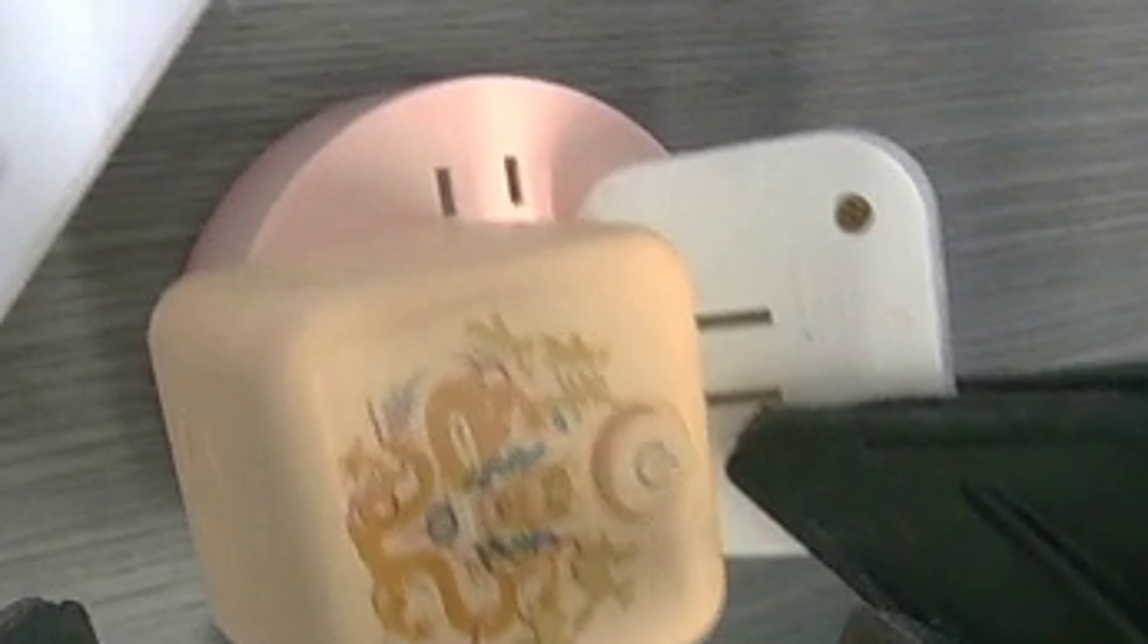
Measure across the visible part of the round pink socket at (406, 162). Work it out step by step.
Actual size ~ 6.8 cm
Edge pixels: (240, 184), (645, 131)
Size in pixels = sqrt((645 - 240)**2 + (184 - 131)**2) = 408 px
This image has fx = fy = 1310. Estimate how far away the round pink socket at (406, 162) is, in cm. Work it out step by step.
Depth = focal length * actual size / size in pixels = 1310 * 6.8 / 408 = 21.8 cm
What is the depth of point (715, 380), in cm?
20.9
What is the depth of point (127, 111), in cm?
18.2
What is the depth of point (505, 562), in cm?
15.2
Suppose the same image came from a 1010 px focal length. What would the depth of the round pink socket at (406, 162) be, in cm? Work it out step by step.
Depth = focal length * actual size / size in pixels = 1010 * 6.8 / 408 = 16.8 cm
